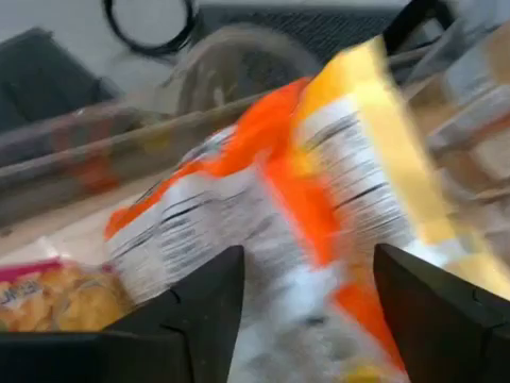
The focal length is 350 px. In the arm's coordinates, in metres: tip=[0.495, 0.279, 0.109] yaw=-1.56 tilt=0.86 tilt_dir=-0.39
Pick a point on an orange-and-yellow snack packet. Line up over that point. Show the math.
Orange-and-yellow snack packet: at (304, 202)
Where the gripper would land: (306, 255)
Error right in the picture ≈ -0.006 m
Error up in the picture ≈ 0.014 m
Picture right, in the arm's axes = (cos(yaw), sin(yaw)) = (cos(-1.56), sin(-1.56)) = (0.011, -1.000)
Picture up, in the arm's axes = (-sin(yaw), cos(yaw)) = (1.000, 0.011)
Move = error right * picture right + error up * picture up = -0.006 * (0.011, -1.000) + 0.014 * (1.000, 0.011) = (0.014, 0.006) m
Target = tip + move = (0.495, 0.279) + (0.014, 0.006) = (0.509, 0.285) m
Length of the move = sqrt(0.014^2 + 0.006^2) = 0.015 m
Lined up before moving (within 0.02 m)? 0.015 < 0.02, so yes
